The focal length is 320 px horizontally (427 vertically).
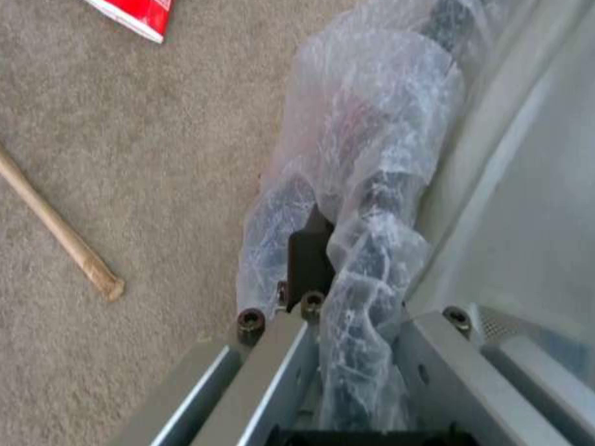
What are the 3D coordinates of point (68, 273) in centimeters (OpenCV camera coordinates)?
(-24.5, 4.1, 33.6)

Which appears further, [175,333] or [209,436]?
[175,333]

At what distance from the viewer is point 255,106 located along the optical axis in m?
0.387

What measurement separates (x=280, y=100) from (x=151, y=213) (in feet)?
0.593

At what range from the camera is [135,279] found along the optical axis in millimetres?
341

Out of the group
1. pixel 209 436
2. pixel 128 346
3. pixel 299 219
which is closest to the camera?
pixel 209 436

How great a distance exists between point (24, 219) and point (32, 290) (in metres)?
0.060

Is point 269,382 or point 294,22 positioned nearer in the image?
point 269,382

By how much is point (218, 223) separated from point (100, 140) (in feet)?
0.508

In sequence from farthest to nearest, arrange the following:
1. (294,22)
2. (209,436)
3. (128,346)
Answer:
(294,22) > (128,346) > (209,436)

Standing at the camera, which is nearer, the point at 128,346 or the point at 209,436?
the point at 209,436

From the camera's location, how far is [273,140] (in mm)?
382

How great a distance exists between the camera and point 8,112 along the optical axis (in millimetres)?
360

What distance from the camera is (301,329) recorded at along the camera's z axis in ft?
0.303

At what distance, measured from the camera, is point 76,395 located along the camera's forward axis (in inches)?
12.51

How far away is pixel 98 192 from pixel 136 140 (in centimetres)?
6.1

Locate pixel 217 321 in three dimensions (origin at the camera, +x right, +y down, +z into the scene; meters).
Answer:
(-0.087, 0.080, 0.343)

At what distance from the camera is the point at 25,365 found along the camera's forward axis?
318 mm

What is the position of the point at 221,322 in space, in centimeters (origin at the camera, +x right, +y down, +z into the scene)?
(-8.3, 8.1, 34.3)

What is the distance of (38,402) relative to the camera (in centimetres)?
31.3

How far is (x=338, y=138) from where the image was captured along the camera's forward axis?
0.433 ft

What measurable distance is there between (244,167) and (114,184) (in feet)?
0.478

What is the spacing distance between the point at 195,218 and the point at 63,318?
155mm
